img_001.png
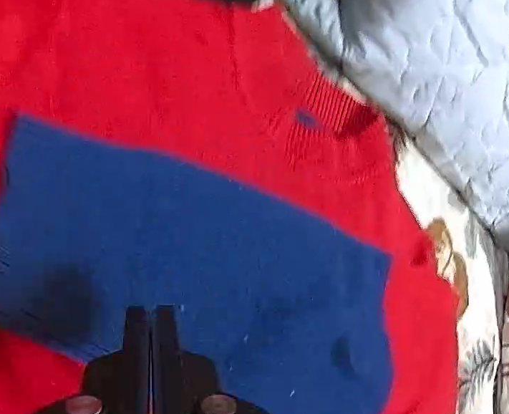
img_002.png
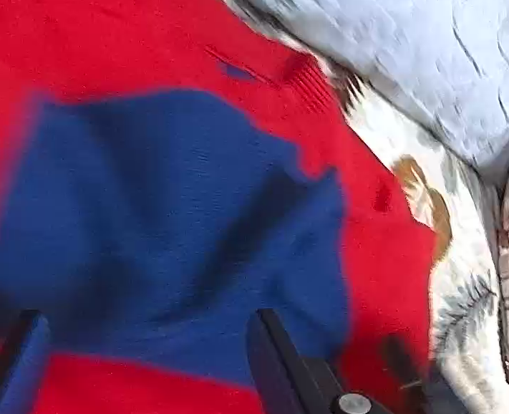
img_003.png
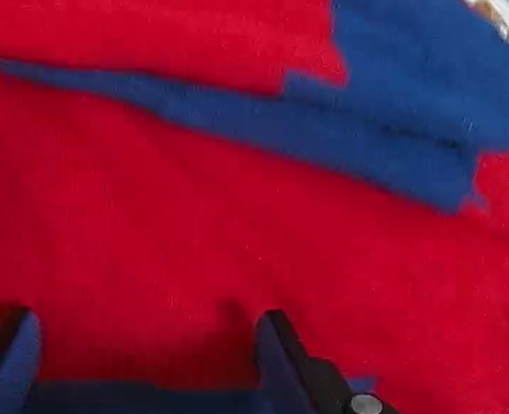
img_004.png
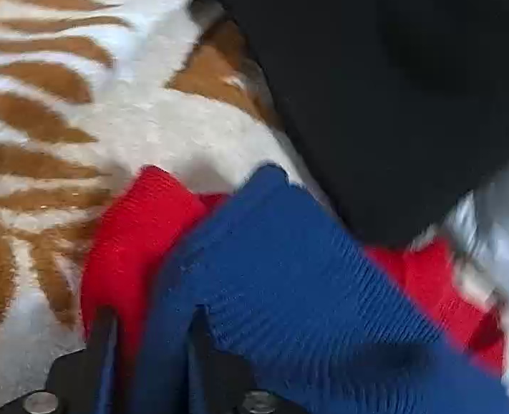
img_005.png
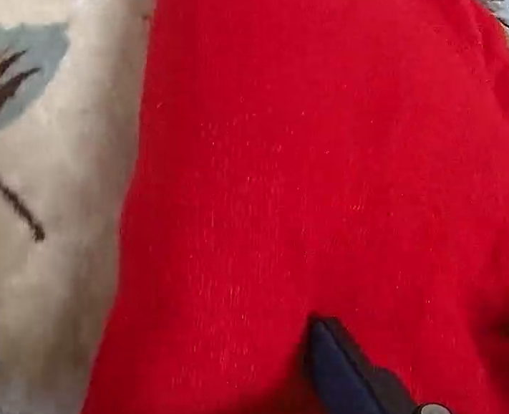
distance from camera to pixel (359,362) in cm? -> 9.4 centimetres.
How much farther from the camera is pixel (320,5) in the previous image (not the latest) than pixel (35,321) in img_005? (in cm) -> 6.7 centimetres.
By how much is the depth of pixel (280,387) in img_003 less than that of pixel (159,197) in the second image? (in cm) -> 8.6 centimetres.
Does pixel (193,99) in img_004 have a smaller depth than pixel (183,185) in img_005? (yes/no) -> No.
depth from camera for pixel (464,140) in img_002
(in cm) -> 51.4 centimetres.
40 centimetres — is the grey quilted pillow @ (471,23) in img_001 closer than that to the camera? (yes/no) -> Yes.
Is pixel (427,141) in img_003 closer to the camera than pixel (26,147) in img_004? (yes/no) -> No.
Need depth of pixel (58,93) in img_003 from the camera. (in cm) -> 12.1 centimetres.
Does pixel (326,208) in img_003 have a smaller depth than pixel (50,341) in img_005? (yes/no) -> No.
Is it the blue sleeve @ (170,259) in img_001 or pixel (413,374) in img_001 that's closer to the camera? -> The blue sleeve @ (170,259) in img_001.
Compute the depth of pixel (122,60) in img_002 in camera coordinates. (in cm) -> 21.3 centimetres.
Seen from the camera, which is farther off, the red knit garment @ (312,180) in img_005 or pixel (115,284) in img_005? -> Pixel (115,284) in img_005.
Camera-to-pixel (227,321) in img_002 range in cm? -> 19.4 centimetres.
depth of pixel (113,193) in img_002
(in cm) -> 17.3 centimetres.
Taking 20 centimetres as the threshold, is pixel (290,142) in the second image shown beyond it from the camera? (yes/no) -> Yes.
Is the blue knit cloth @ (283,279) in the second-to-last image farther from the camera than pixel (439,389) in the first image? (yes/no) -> No.
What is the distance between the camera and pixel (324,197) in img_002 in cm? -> 26.0 centimetres.
